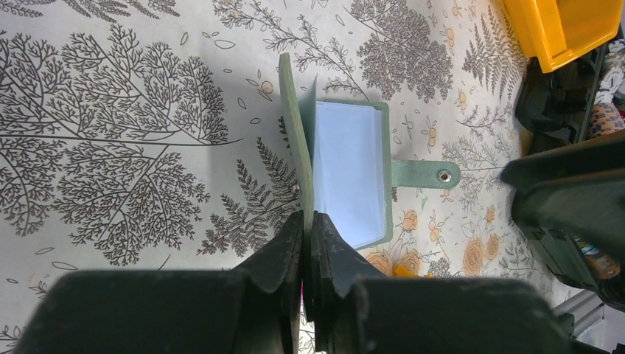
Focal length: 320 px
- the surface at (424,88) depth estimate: 271 mm
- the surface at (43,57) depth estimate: 127 mm
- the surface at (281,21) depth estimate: 188 mm
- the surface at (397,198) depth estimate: 255 mm
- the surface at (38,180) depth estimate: 127 mm
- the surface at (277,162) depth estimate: 190 mm
